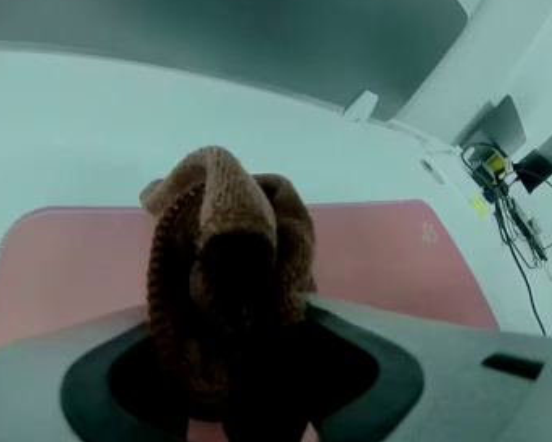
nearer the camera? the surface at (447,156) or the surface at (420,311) surface at (420,311)
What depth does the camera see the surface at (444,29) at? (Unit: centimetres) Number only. 26.8
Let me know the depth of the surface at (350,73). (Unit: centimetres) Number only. 29.8
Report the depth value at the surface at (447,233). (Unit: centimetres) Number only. 31.2
